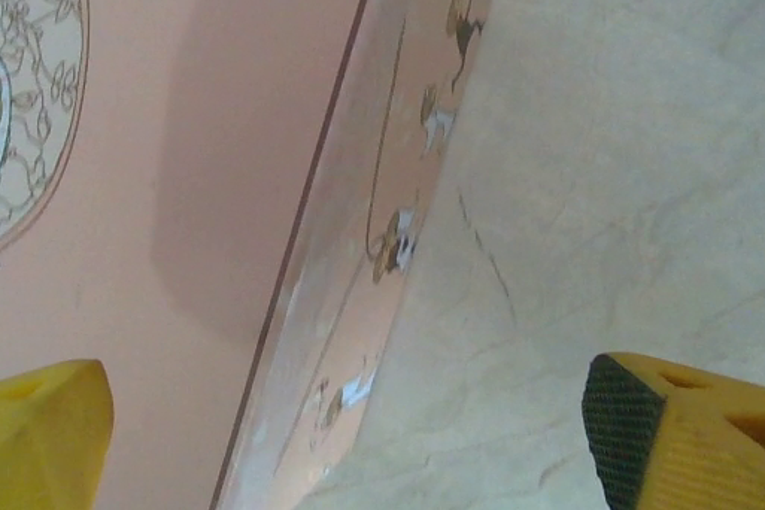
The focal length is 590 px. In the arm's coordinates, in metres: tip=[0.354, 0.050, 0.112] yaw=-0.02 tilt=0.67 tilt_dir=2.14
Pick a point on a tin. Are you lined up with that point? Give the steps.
Tin: pixel (167, 106)
Where the gripper would land, going straight down: (476, 303)
Offset right in the picture ≈ -0.044 m
Offset up in the picture ≈ 0.051 m
Picture right, in the arm's axes = (cos(yaw), sin(yaw)) = (cos(-0.02), sin(-0.02)) = (1.000, -0.020)
Picture up, in the arm's axes = (-sin(yaw), cos(yaw)) = (0.020, 1.000)
Move = offset right · picture right + offset up · picture up = -0.044 · (1.000, -0.020) + 0.051 · (0.020, 1.000) = (-0.043, 0.052) m
Target = tip + move = (0.354, 0.050) + (-0.043, 0.052) = (0.311, 0.102) m
Length of the move = √((-0.043)² + 0.052²) = 0.067 m
Lined up (within 0.02 m)? 0.067 ≥ 0.02, so no
